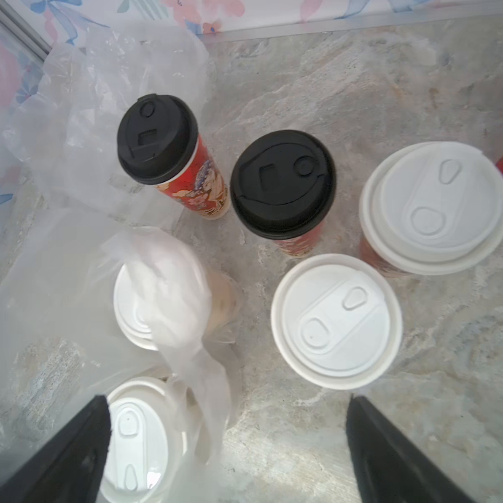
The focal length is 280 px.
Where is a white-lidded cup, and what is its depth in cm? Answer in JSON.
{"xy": [436, 194], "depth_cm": 19.2}
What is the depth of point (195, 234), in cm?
45.1
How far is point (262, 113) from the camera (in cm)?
45.7
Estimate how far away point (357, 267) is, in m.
0.205
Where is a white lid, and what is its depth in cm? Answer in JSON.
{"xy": [337, 328], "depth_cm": 19.2}
